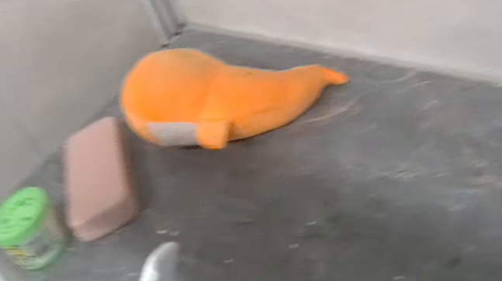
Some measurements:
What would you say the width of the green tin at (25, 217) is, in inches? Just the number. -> 3.0
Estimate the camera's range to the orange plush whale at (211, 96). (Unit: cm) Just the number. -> 50.6
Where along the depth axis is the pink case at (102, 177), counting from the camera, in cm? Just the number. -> 54.5
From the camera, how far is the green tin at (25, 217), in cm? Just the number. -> 51.6
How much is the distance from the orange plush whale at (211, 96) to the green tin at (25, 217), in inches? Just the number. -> 8.4
